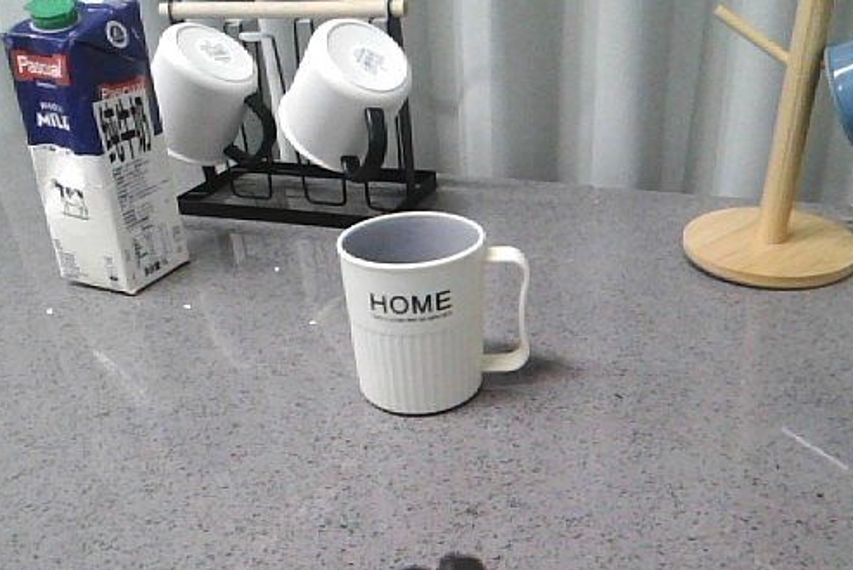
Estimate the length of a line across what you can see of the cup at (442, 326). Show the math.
Physical size ≈ 11.0 cm
Endpoints: (424, 212), (455, 405)
Size in pixels = √((455 - 424)² + (405 - 212)²) = 195 px
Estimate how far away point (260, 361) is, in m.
0.550
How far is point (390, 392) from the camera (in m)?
0.468
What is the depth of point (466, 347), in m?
0.458
